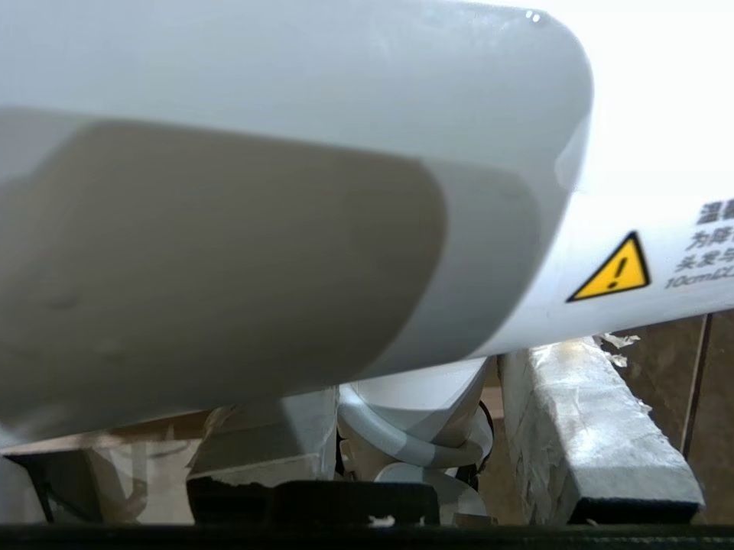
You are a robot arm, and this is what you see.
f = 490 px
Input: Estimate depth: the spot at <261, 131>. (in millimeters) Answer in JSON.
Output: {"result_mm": 50}
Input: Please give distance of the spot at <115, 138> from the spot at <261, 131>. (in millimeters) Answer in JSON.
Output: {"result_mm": 14}
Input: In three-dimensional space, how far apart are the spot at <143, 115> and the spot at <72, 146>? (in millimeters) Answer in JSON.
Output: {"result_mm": 7}
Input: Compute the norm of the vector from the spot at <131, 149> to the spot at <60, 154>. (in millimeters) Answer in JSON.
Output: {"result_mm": 6}
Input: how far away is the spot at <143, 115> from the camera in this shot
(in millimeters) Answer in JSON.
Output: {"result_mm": 47}
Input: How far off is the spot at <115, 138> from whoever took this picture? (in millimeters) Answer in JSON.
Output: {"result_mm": 48}
